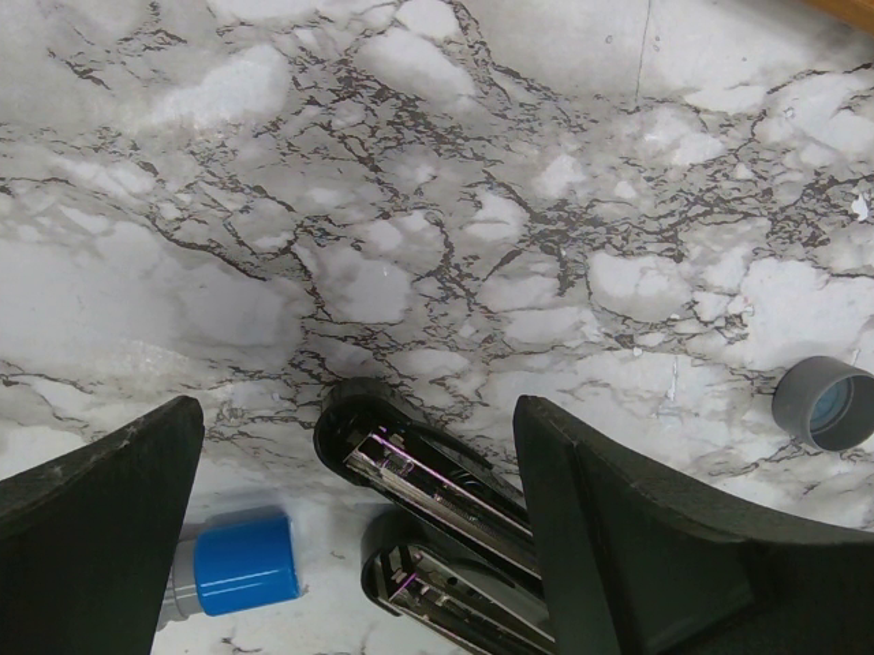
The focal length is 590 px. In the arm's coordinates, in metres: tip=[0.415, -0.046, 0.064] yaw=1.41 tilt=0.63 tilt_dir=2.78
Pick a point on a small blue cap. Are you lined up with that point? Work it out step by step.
Small blue cap: pixel (245, 565)
Spot straight below the gripper: (344, 354)
Error right in the image ≈ -0.034 m
Error up in the image ≈ -0.063 m
Image right, in the arm's axes = (cos(yaw), sin(yaw)) = (cos(1.41), sin(1.41)) = (0.160, 0.987)
Image up, in the arm's axes = (-sin(yaw), cos(yaw)) = (-0.987, 0.160)
Move = error right · image right + error up · image up = -0.034 · (0.160, 0.987) + (-0.063) · (-0.987, 0.160) = (0.057, -0.044) m
New position = tip + move = (0.415, -0.046) + (0.057, -0.044) = (0.472, -0.090) m
Length of the move = √(0.057² + (-0.044)²) = 0.072 m
Lined up (within 0.02 m)? 0.072 ≥ 0.02, so no
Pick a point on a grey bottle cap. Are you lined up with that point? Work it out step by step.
Grey bottle cap: pixel (828, 396)
Spot straight below the gripper: (344, 354)
Error right in the image ≈ 0.184 m
Error up in the image ≈ -0.024 m
Image right, in the arm's axes = (cos(yaw), sin(yaw)) = (cos(1.41), sin(1.41)) = (0.160, 0.987)
Image up, in the arm's axes = (-sin(yaw), cos(yaw)) = (-0.987, 0.160)
Move = error right · image right + error up · image up = 0.184 · (0.160, 0.987) + (-0.024) · (-0.987, 0.160) = (0.053, 0.178) m
New position = tip + move = (0.415, -0.046) + (0.053, 0.178) = (0.468, 0.132) m
Length of the move = √(0.053² + 0.178²) = 0.186 m
Lined up (within 0.02 m)? 0.186 ≥ 0.02, so no
